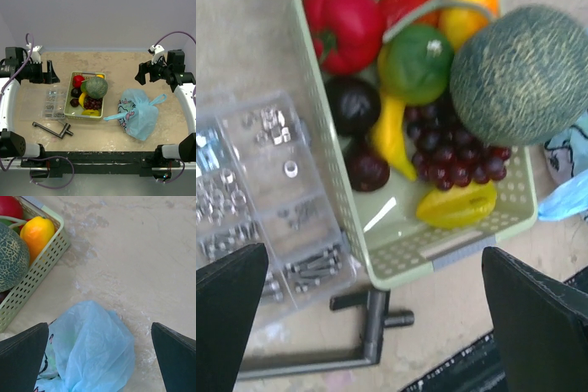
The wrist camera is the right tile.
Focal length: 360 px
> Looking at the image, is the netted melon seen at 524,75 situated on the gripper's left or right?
Right.
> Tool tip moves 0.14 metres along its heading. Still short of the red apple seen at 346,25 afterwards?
Yes.
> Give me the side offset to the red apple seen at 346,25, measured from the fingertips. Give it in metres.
0.030 metres left.
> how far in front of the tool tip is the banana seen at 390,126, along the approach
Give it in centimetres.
~22.1 centimetres.
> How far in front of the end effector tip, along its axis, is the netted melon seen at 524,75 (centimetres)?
~15.9 centimetres.
